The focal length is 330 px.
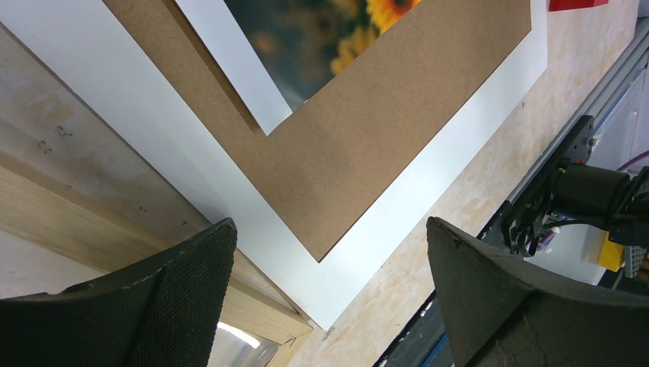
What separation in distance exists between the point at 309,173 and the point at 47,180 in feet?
0.344

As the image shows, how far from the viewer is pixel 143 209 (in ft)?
0.425

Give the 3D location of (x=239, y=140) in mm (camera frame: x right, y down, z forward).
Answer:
(-40, -19, 144)

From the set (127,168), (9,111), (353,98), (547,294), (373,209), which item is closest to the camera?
(547,294)

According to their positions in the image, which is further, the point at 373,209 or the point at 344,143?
the point at 373,209

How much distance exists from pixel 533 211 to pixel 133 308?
1.296 ft

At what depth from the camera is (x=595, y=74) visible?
1.291ft

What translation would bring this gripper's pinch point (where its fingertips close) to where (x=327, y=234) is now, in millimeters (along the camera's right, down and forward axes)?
(-2, 10, 44)

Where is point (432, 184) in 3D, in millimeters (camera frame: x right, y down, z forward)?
(75, 1, 245)

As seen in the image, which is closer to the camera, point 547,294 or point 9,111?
point 547,294

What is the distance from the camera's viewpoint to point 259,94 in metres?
0.140

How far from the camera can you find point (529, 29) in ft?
0.880

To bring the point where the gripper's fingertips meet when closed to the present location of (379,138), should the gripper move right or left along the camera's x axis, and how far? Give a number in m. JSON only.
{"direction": "right", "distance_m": 0.030}

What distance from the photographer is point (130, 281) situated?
0.077 m

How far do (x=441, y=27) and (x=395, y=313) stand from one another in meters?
0.213

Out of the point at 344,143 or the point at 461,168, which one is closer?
the point at 344,143

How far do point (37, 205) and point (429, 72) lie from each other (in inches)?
7.96

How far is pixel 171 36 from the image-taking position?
0.384 feet

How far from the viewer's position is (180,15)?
0.383 feet

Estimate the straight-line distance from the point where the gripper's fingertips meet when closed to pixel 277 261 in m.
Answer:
0.045

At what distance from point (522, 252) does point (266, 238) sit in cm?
33.0

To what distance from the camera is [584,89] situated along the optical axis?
38.6 centimetres

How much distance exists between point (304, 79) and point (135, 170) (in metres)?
0.081

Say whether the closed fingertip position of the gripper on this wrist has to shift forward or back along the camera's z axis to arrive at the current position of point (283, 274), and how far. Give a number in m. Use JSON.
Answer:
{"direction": "forward", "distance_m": 0.032}

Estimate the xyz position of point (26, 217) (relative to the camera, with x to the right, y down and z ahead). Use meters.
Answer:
(-0.094, 0.011, 0.101)

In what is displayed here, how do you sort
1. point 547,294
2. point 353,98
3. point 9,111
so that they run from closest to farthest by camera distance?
point 547,294 → point 9,111 → point 353,98

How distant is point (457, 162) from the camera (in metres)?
0.258
